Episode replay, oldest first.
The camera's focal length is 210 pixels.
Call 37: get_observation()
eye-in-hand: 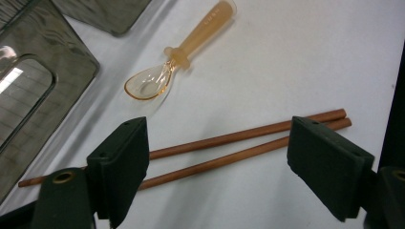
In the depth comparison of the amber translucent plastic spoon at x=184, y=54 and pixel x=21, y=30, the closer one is pixel x=21, y=30.
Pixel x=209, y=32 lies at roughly 0.191 m from the camera.
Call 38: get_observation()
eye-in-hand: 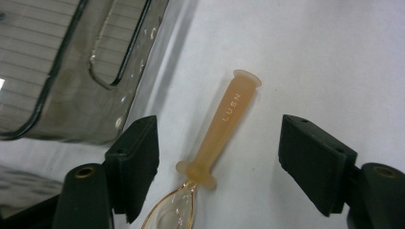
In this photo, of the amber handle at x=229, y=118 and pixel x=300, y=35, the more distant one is pixel x=300, y=35.
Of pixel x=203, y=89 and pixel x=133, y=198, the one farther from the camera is pixel x=203, y=89.
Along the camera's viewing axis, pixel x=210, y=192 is 0.139 m out.
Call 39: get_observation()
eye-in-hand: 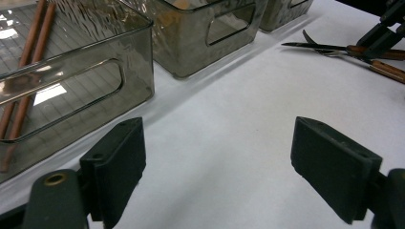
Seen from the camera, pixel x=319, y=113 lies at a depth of 0.225 m.
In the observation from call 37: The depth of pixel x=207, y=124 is 0.167 m.
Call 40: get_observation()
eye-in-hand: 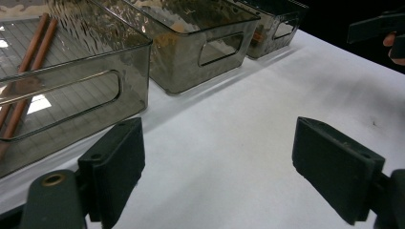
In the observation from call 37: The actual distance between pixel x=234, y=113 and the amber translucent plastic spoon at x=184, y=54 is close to 0.065 m.
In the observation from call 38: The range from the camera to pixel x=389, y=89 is 0.150 m.
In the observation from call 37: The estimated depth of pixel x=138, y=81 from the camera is 0.181 m.
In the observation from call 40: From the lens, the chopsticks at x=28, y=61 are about 0.227 m away.
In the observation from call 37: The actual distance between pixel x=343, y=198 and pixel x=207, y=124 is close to 0.109 m.
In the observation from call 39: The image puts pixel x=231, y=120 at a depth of 0.203 m.
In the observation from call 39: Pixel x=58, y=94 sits 0.193 m from the camera.
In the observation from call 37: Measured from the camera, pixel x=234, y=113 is 0.171 m away.
